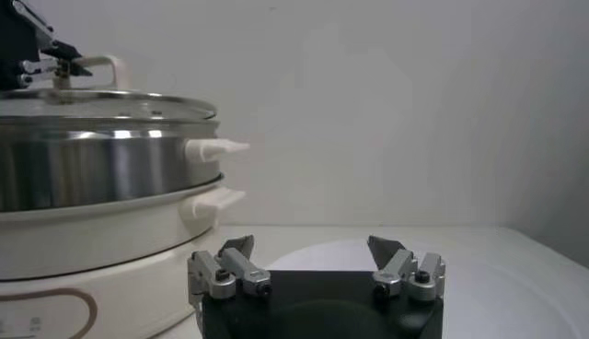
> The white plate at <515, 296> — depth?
~339 mm
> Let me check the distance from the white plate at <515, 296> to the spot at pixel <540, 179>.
~406 mm
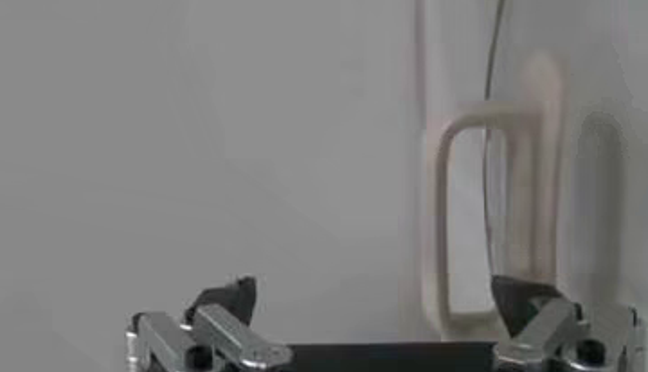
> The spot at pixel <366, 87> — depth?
~574 mm
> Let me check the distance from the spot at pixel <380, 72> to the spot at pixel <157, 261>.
~292 mm
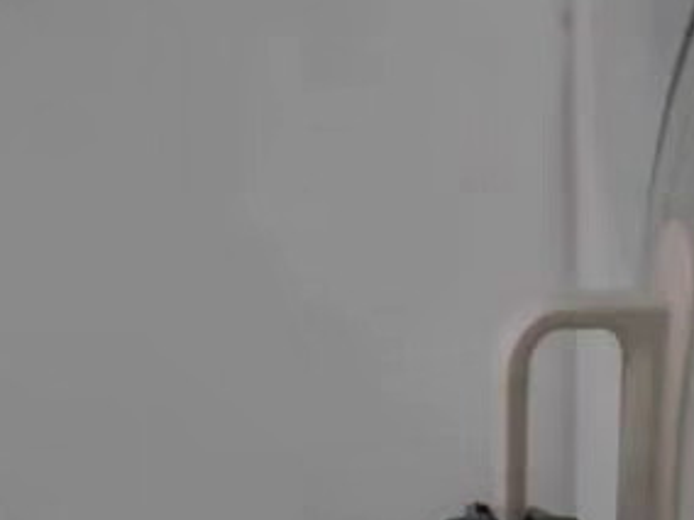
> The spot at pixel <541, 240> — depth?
~558 mm
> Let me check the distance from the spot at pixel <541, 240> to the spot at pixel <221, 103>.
~235 mm
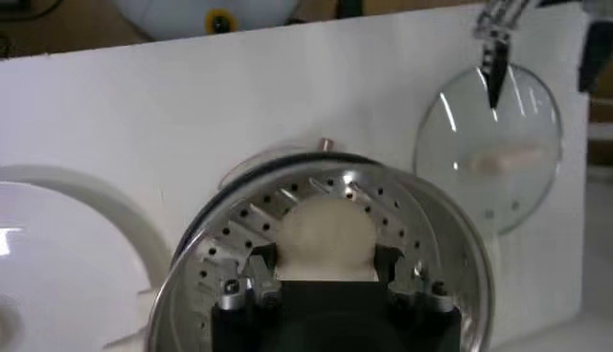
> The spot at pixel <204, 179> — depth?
~419 mm
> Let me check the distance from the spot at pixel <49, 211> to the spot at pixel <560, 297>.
~862 mm
